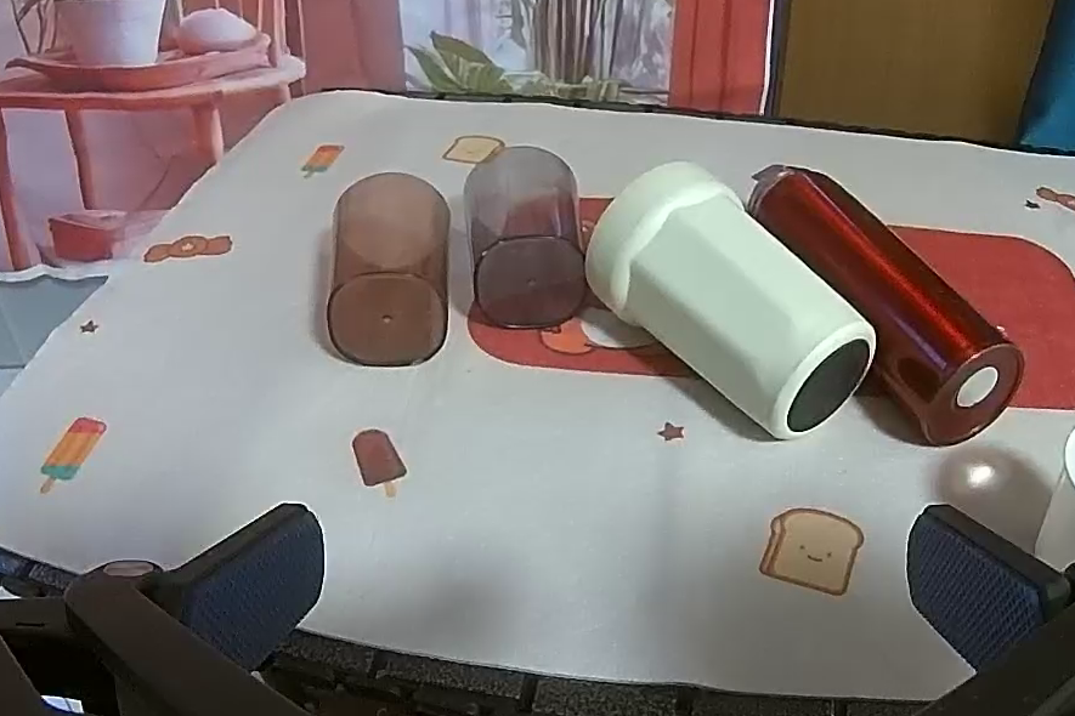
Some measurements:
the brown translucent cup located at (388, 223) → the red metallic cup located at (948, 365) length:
11.5 inches
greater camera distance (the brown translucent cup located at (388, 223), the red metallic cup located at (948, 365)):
the brown translucent cup
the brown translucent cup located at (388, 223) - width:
2.3 inches
